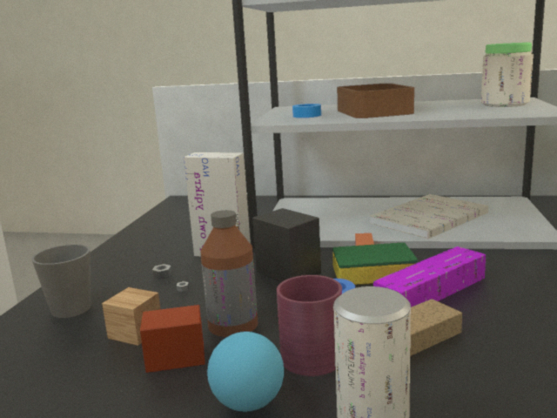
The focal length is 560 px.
Q: Are the camera and the spot at x=291, y=205 separated by more than 70 in? (Y/N)
A: N.
Q: what is distance of the spot at x=225, y=350 to the camera
Answer in inches.
A: 20.5 in.
Q: As seen in the photo, which lies farther from the camera: the cube at x=128, y=313 or the spot at x=475, y=382?
A: The cube at x=128, y=313.
Q: How far back from the lens is the box at x=437, y=276 (inches)?
A: 28.6 in.
Q: How far from the camera would you say the ball at x=245, y=371 is (inches)?
A: 20.0 in.
Q: Report the depth value at the spot at x=360, y=348. Answer in inches.
A: 18.3 in.
Q: how far away is the spot at x=355, y=221 from the camera in this shot
Answer in inches.
A: 41.0 in.
Q: Work out how far the spot at x=329, y=358 is from the camera's viewpoint. Answer in inches.
A: 23.3 in.
